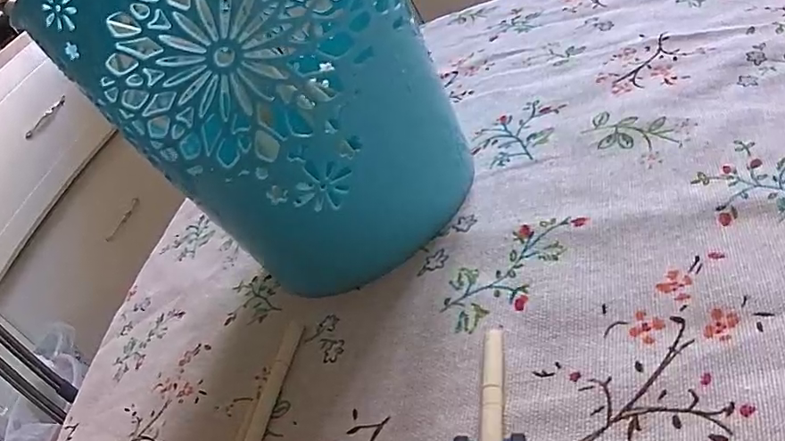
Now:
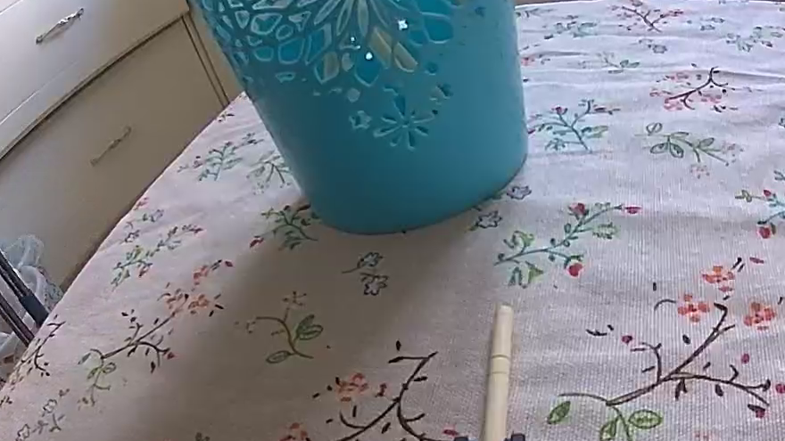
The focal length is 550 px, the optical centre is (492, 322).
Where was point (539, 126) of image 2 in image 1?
[484, 142]
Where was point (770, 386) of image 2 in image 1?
[734, 409]
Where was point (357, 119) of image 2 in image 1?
[274, 194]
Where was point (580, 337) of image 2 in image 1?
[526, 381]
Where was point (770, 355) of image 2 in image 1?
[733, 371]
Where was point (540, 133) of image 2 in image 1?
[485, 150]
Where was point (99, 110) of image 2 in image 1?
[103, 188]
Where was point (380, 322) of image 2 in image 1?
[338, 390]
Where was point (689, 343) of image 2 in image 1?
[643, 371]
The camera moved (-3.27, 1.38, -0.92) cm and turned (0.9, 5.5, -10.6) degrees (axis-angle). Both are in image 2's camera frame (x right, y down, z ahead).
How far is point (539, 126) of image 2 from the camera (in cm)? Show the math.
Same point in image 1: (484, 142)
Lens distortion: too large to triangulate
Depth ~ 23.9 cm
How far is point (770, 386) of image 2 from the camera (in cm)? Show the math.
Same point in image 1: (734, 409)
Lens distortion: too large to triangulate
Depth ~ 12.8 cm
